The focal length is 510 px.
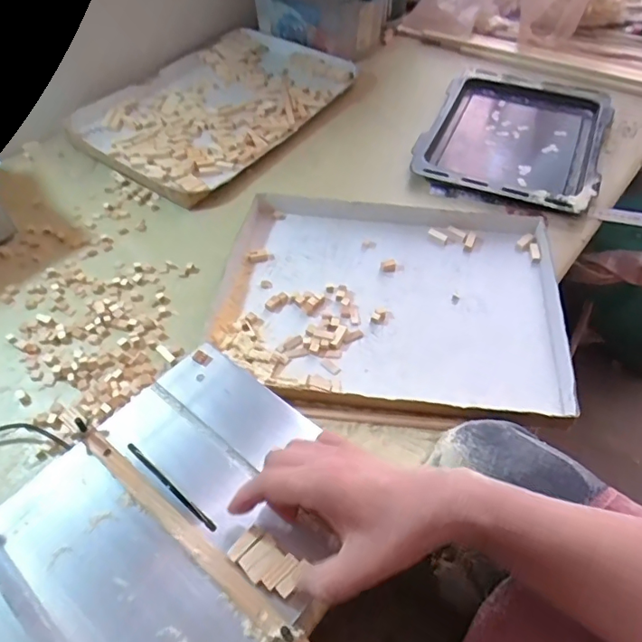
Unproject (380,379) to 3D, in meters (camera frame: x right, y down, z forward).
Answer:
(0.065, 0.064, 0.558)

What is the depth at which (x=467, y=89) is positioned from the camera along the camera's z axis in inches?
36.78

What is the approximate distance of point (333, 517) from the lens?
12.58 inches

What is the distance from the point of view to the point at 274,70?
1017 millimetres

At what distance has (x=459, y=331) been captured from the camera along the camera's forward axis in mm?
599

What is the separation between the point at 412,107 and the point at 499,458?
720mm

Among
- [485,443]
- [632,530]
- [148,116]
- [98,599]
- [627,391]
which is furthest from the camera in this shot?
[627,391]

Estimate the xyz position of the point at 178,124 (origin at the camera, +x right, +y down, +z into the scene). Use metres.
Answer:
(-0.243, -0.335, 0.871)

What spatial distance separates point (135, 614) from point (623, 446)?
3.948 feet

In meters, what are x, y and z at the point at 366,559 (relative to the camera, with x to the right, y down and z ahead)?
(0.028, 0.145, 0.310)

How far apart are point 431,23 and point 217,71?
489 mm

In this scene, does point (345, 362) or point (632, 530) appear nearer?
point (632, 530)

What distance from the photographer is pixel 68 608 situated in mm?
343

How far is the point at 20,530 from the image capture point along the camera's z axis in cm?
38.4

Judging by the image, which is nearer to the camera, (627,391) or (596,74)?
(596,74)

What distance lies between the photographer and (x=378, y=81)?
97.0cm

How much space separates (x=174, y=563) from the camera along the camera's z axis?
14.42 inches

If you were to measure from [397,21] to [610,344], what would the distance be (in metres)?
0.92

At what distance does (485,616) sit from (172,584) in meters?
0.23

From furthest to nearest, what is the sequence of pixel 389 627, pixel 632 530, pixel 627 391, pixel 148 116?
pixel 627 391 > pixel 148 116 > pixel 389 627 > pixel 632 530

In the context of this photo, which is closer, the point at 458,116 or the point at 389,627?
the point at 389,627

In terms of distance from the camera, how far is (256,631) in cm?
33.9

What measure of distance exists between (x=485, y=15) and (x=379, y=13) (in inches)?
10.71
